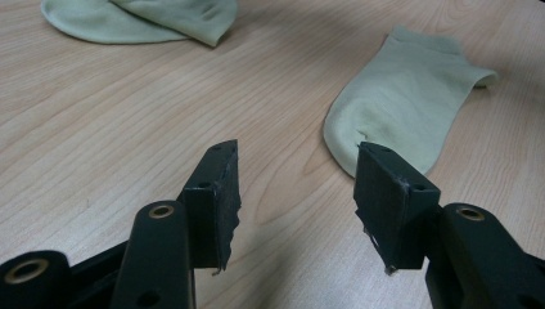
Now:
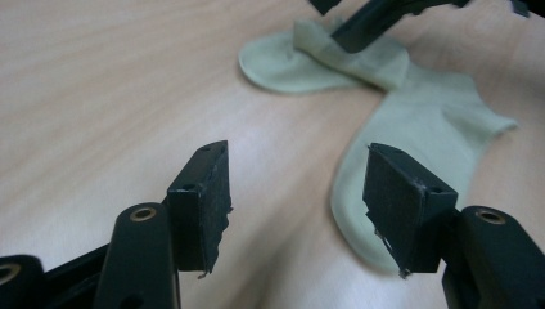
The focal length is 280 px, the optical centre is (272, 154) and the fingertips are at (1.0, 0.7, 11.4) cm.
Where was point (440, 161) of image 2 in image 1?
[423, 106]
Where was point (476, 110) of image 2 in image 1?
[459, 65]
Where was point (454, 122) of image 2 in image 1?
[437, 75]
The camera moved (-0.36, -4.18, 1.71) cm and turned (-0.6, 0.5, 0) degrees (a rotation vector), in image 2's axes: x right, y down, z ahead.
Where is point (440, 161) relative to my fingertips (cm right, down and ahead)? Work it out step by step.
Same point in image 1: (423, 106)
Lens distortion: small
Corrected for the turn = (423, 106) rotated by (0.6, -0.5, 0) degrees = (420, 103)
Parallax in y = 103 - 161 = -58 px
Pixels from centre = 103 - 154 = -51 px
Depth = (focal length * move down - pixels from centre * move ahead) / parallax = (280 * (-4.18) - (-51) * 1.71) / (-58) = (-1170.4 - (-87.21)) / (-58) = -1083.19 / (-58) = 18.7 cm
Right of the camera = (x - centre x) * depth / focal length = (440 - 272) * 18.7 / 280 = 11.2 cm
Down from the camera = (y - centre y) * depth / focal length = (161 - 154) * 18.7 / 280 = 0.5 cm
Offset = (right, down, depth) - fingertips = (11.2, 0.5, 18.7) - (1.0, 0.7, 11.4) = (10.2, -0.2, 7.3) cm
If I closed now, would that point be between the fingertips? no
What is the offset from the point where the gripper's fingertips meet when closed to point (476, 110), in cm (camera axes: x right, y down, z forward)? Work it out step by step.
Same point in image 1: (459, 65)
Lens distortion: small
Corrected for the turn = (459, 65) rotated by (0.6, -0.5, 0) degrees = (456, 62)
Parallax in y = 62 - 110 = -48 px
Pixels from centre = 62 - 154 = -92 px
Depth = (focal length * move down - pixels from centre * move ahead) / parallax = (280 * (-4.18) - (-92) * 1.71) / (-48) = (-1170.4 - (-157.32)) / (-48) = -1013.08 / (-48) = 21.1 cm
Right of the camera = (x - centre x) * depth / focal length = (476 - 272) * 21.1 / 280 = 15.4 cm
Down from the camera = (y - centre y) * depth / focal length = (110 - 154) * 21.1 / 280 = -3.3 cm
Offset = (right, down, depth) - fingertips = (15.4, -3.3, 21.1) - (1.0, 0.7, 11.4) = (14.4, -4.0, 9.7) cm
If I closed now, would that point be between the fingertips? no
